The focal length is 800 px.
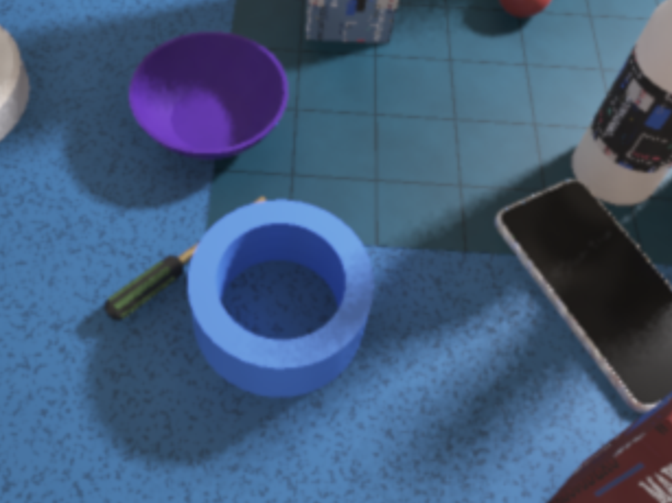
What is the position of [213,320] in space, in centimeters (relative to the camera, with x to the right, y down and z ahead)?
(-6.9, 3.8, 45.5)

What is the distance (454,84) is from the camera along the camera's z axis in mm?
617

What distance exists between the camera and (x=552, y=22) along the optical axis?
2.159ft

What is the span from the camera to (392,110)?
600 mm

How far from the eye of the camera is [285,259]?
20.84 inches

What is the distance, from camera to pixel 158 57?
0.567 metres

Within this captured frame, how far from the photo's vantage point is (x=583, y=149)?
569 millimetres

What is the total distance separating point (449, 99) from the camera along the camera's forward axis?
2.000 feet

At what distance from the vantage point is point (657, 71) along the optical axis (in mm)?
472

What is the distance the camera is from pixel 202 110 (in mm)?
580
